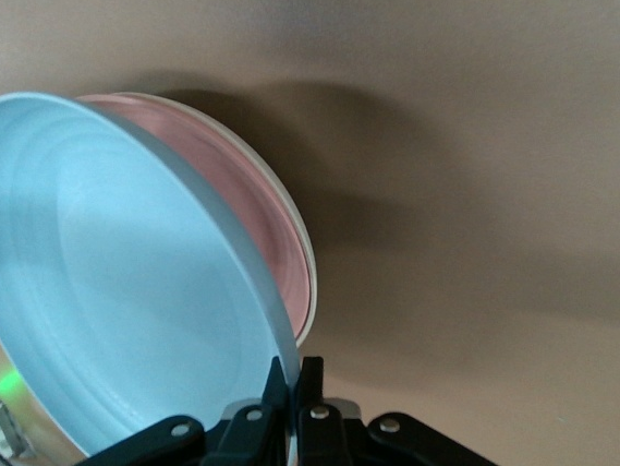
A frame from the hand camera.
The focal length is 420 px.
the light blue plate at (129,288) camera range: 19.7 centimeters.
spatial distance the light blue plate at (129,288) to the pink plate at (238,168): 7.7 centimeters.
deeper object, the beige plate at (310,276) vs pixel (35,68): Pixel (35,68).
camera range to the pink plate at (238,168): 17.9 centimeters.
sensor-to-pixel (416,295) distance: 24.1 centimeters.
